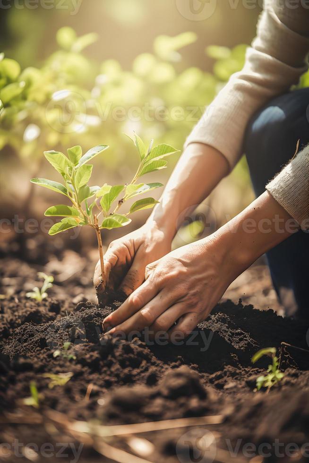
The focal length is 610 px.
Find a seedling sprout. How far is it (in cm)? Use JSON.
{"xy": [270, 369], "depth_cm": 81.0}
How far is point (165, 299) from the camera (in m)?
0.82
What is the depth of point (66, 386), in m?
0.76
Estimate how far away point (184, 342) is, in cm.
85.1
